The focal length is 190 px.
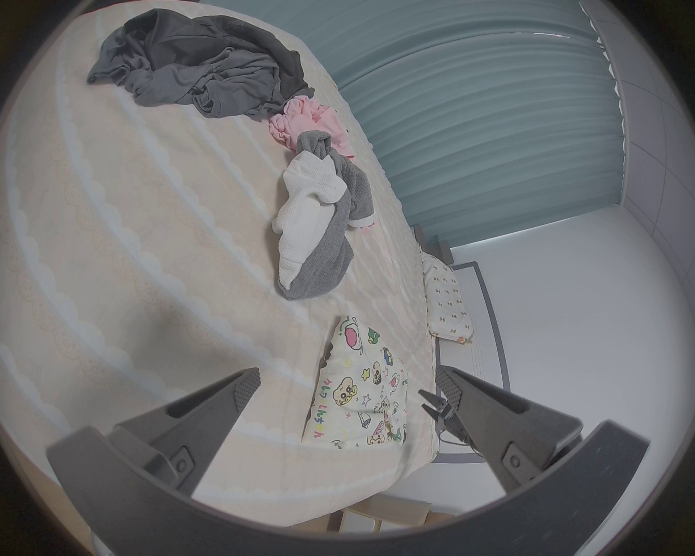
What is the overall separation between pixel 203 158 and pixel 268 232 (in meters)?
0.127

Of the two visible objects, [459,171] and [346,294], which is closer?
[346,294]

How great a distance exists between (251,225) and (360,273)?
273 mm

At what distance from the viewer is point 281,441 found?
169 millimetres

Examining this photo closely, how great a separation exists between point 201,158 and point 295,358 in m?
0.275

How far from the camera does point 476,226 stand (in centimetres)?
151.8

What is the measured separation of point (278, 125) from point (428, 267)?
1.262 m

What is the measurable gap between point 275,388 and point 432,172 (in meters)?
1.620

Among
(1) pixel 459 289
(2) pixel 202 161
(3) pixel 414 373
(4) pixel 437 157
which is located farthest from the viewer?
(1) pixel 459 289

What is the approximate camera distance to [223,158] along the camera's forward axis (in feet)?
0.626

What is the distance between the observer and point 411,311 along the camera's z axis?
0.766 meters

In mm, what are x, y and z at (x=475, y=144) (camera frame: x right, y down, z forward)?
(941, -971, 1015)

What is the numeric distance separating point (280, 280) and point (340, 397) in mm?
177

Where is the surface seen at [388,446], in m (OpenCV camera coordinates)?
(0.104, 0.420, 0.362)

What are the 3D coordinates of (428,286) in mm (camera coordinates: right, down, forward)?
(548, 56, 1188)

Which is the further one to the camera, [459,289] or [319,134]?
[459,289]

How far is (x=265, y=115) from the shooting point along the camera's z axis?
0.245m

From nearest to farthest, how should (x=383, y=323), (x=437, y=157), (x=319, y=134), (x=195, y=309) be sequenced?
(x=195, y=309) < (x=319, y=134) < (x=383, y=323) < (x=437, y=157)

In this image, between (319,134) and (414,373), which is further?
(414,373)

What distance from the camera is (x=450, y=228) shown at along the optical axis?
1644 millimetres

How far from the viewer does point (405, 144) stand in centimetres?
115.5

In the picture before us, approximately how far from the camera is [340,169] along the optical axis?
27.6cm

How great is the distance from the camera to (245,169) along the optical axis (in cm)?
22.0
